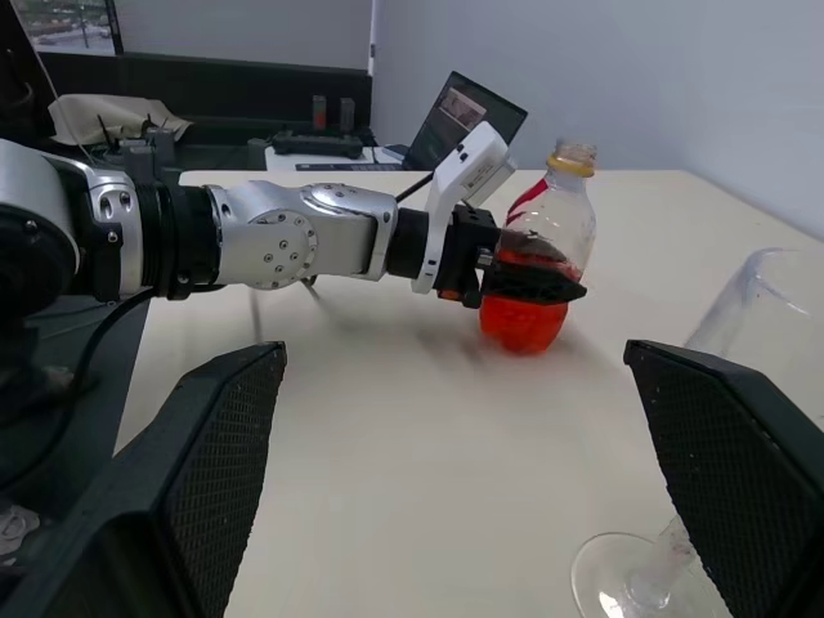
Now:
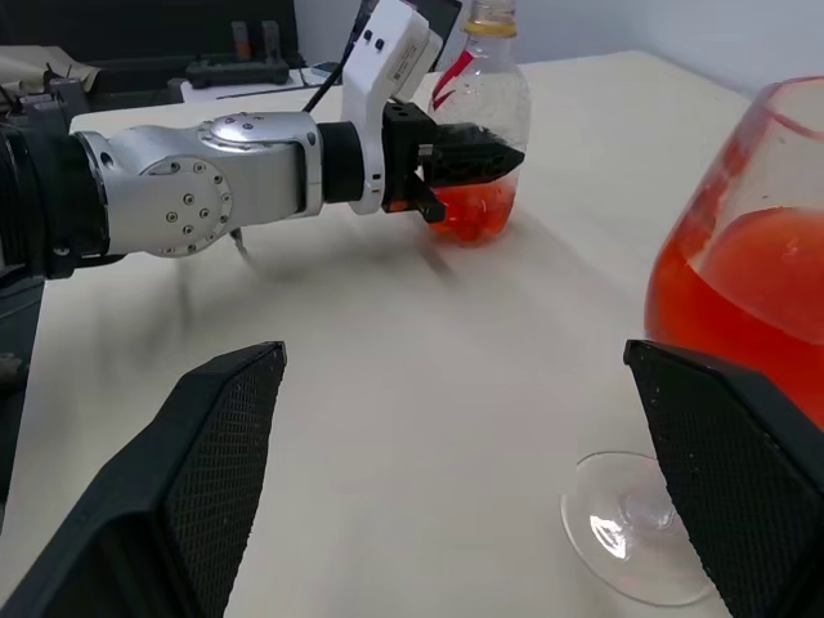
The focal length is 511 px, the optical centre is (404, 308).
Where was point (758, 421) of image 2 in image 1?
on the gripper
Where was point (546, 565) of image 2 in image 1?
out of view
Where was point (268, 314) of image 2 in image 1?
[320, 359]
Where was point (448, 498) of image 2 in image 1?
[464, 550]
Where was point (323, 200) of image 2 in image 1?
[385, 270]
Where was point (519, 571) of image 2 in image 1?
out of view
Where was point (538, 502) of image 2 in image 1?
[547, 568]
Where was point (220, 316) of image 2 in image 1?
hidden
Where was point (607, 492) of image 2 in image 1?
[613, 570]
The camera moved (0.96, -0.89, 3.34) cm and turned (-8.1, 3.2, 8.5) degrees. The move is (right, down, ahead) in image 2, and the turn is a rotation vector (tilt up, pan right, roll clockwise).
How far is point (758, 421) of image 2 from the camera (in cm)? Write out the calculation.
In image 1: it moves with the camera, so can't triangulate
Depth ≈ 6.7 cm
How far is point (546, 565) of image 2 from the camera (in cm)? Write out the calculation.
In image 1: out of view, so can't triangulate
Depth ≈ 21.7 cm
